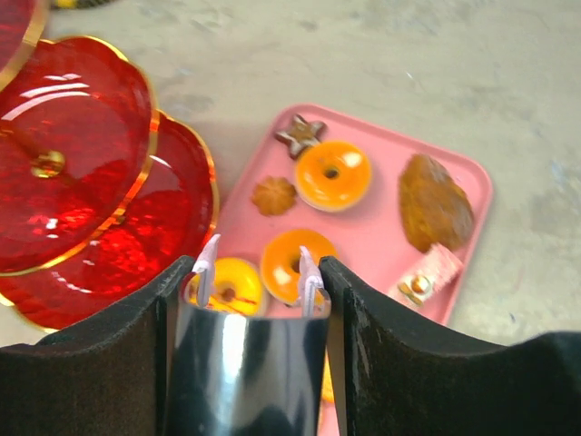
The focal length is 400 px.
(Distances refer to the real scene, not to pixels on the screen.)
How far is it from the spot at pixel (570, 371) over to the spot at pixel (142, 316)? 0.075 m
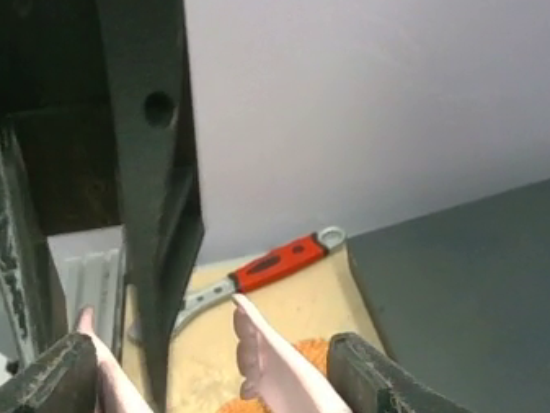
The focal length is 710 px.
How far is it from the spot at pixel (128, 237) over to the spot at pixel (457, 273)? 0.526 m
